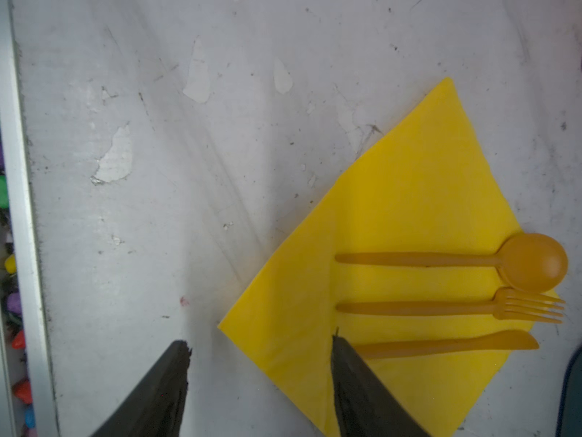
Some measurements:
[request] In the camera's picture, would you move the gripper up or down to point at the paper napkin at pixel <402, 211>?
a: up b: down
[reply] a
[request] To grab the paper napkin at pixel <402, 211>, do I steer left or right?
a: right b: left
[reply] a
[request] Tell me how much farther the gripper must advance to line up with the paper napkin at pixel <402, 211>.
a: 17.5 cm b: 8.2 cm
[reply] b
